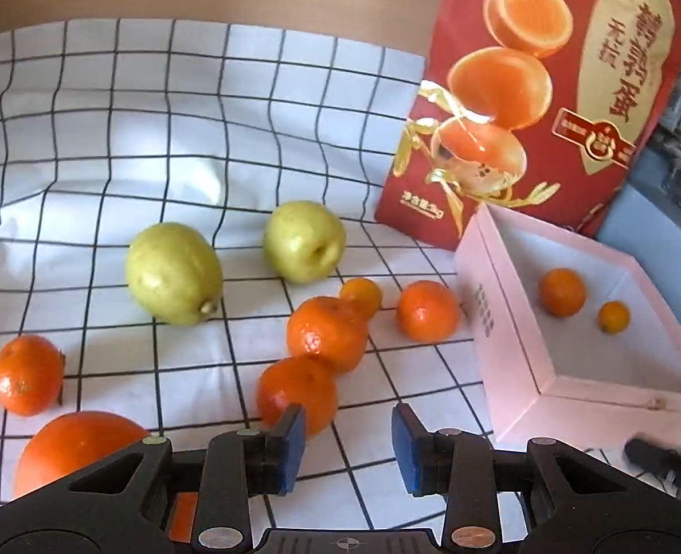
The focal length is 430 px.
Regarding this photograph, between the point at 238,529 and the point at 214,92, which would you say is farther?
the point at 214,92

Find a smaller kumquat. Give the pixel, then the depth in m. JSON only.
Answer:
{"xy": [613, 316], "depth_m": 0.356}

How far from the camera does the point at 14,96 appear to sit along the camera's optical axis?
9.29 inches

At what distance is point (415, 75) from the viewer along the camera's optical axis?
37.8 cm

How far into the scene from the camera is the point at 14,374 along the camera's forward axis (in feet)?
0.530

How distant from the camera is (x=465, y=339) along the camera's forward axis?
0.312 meters

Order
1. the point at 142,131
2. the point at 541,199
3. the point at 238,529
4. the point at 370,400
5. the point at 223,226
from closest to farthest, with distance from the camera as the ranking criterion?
the point at 238,529, the point at 370,400, the point at 142,131, the point at 223,226, the point at 541,199

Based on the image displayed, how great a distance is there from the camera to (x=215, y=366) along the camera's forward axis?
242 millimetres

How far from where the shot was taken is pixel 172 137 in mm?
293

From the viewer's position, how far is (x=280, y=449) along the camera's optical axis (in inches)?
3.91

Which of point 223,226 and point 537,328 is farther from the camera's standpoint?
point 223,226

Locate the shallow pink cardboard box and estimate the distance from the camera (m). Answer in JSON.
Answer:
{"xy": [517, 367], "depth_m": 0.242}

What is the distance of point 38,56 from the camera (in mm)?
253

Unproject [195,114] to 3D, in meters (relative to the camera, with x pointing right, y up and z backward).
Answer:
(-0.115, 0.130, -0.310)

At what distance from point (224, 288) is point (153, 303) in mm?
71

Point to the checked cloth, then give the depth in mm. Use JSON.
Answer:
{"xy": [116, 121], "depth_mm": 272}

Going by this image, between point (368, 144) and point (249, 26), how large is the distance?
16.6 centimetres

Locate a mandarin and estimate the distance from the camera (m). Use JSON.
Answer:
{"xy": [561, 291], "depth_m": 0.351}

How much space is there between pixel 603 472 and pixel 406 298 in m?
0.221

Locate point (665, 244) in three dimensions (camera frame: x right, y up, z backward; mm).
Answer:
(349, 43, -365)

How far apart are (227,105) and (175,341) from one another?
20.7cm
